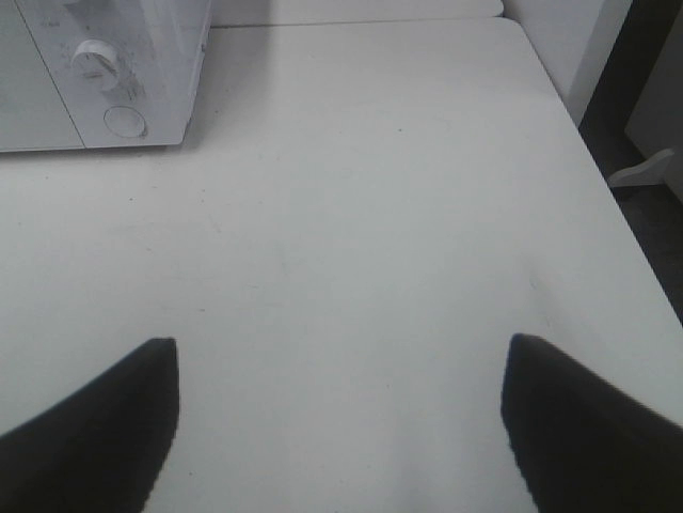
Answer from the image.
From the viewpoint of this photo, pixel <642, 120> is 154.2 centimeters away.
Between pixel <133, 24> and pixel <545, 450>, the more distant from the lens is pixel <133, 24>.
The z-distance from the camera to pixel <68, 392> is 37.8 centimeters.
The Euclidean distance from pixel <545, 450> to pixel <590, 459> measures 1.6 centimeters.
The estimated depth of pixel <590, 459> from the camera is 8.6 centimeters.
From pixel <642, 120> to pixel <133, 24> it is 152.7 centimeters.
